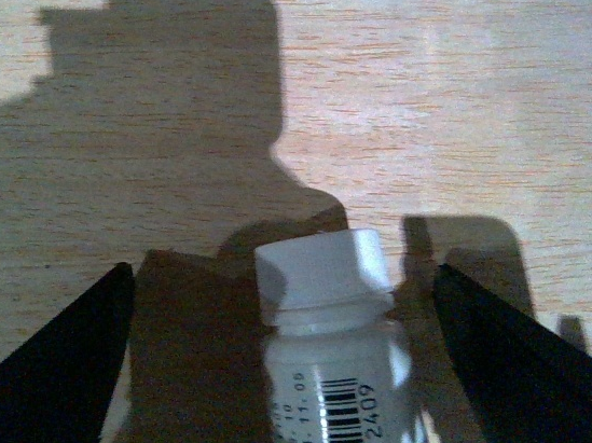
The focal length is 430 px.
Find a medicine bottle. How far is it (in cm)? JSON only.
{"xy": [333, 358], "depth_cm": 8.1}
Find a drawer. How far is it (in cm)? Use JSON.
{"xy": [225, 90], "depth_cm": 11.5}
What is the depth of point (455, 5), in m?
0.12
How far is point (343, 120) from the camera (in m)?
0.12
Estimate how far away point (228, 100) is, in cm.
11.5
